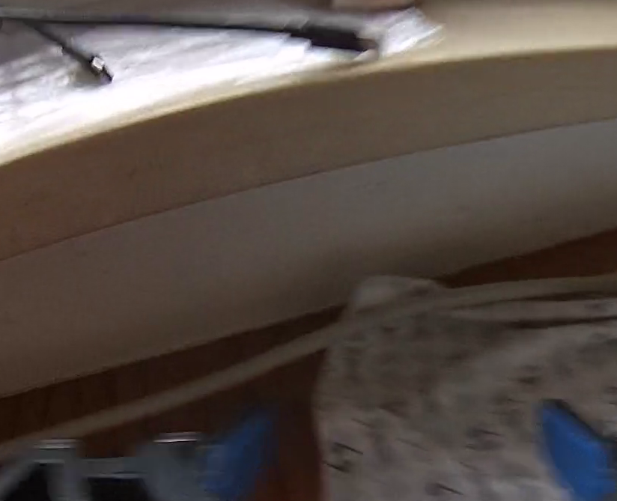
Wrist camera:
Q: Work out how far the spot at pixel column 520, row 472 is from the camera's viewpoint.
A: 151mm
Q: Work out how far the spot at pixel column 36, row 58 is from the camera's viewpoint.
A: 199mm
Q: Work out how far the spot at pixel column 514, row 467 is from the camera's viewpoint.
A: 153mm
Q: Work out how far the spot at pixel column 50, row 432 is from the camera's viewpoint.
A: 199mm
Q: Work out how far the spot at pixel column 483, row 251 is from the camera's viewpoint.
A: 246mm
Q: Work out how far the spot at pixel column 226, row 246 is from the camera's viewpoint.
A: 213mm
